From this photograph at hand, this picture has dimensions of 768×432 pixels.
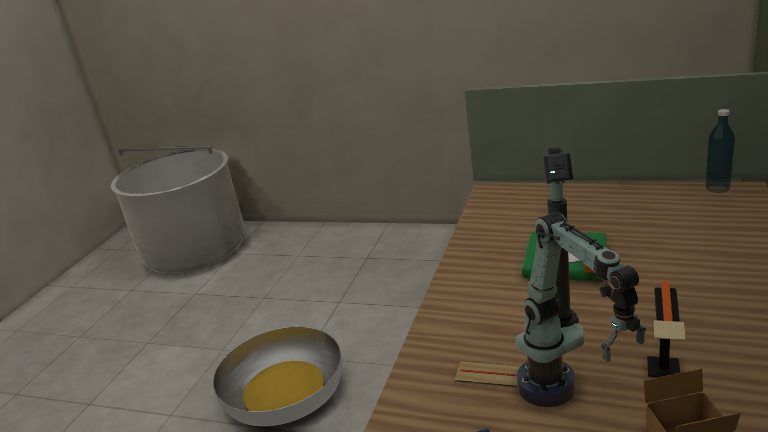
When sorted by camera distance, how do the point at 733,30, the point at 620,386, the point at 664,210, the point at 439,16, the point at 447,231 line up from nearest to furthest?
the point at 620,386, the point at 664,210, the point at 733,30, the point at 439,16, the point at 447,231

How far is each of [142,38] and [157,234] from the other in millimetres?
1396

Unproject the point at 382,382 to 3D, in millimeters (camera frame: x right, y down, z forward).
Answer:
(-7, 804, 3216)

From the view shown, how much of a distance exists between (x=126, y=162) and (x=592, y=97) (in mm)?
3681

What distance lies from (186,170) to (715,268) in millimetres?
3716

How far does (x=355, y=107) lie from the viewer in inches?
171.82

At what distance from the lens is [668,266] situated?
96.87 inches

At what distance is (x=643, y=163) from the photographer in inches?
121.11

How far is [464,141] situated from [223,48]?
1.73 meters

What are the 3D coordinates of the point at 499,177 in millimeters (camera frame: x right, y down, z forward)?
(578, -193, 3333)

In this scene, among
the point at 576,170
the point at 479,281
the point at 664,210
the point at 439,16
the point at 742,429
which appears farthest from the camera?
the point at 439,16

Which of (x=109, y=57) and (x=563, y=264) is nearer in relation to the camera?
(x=563, y=264)

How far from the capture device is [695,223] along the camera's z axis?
8.861 ft

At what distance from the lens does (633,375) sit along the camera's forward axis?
6.517ft

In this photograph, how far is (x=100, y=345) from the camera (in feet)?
12.72

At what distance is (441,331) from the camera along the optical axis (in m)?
2.32

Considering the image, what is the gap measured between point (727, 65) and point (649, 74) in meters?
0.39

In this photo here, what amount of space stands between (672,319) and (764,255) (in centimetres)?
88.9

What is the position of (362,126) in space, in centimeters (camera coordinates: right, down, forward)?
(-14.3, -59.3, 441.4)

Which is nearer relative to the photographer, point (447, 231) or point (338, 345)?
point (338, 345)

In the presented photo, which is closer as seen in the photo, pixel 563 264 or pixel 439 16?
pixel 563 264

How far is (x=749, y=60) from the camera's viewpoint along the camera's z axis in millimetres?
3522

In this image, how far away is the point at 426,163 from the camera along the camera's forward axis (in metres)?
4.40
